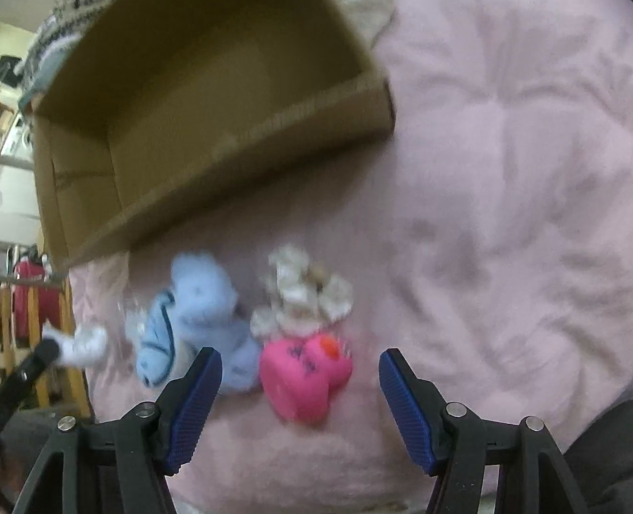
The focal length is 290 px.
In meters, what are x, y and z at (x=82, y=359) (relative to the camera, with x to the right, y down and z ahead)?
(-0.176, 0.074, 0.153)

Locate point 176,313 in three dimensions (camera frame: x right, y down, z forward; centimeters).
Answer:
(-7.4, 2.9, 13.8)

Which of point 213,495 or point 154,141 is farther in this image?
point 154,141

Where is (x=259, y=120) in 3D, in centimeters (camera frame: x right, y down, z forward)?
(-4.1, -10.3, 19.5)

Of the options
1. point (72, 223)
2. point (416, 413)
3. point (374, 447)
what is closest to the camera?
point (416, 413)

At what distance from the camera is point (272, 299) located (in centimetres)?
15.7

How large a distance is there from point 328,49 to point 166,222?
0.576ft

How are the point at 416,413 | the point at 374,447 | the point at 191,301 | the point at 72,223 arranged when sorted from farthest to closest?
1. the point at 72,223
2. the point at 191,301
3. the point at 374,447
4. the point at 416,413

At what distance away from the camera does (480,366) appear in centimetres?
10.7

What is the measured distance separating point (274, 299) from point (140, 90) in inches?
10.56

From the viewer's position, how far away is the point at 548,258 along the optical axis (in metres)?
0.11

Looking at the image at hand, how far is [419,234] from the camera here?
13.5 cm

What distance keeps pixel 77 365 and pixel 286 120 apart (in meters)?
0.22

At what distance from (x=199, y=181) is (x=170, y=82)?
7.08 inches

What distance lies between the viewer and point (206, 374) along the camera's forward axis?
95 millimetres

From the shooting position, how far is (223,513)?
0.13 meters

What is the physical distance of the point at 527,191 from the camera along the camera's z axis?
0.12 meters

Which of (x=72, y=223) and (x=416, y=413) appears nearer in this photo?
(x=416, y=413)

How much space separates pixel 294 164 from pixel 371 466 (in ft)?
0.57

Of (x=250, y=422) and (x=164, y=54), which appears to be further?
(x=164, y=54)

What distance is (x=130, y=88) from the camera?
22.6cm

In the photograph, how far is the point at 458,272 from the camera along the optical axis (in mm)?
122

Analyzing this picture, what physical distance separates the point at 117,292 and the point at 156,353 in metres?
0.16
